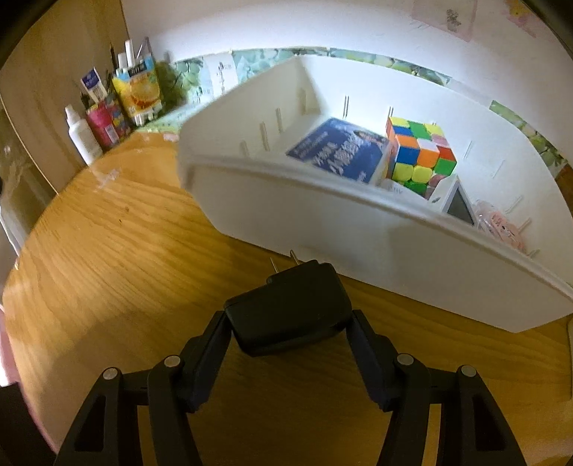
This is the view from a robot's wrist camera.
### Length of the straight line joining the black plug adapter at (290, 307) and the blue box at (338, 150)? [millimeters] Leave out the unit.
99

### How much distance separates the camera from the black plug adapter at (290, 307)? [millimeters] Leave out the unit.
96

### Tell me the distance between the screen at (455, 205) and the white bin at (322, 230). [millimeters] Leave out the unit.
108

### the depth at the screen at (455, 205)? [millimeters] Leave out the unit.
133

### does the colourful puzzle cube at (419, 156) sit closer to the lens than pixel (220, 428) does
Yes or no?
No.

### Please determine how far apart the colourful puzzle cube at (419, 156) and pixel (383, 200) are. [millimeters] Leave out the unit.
111

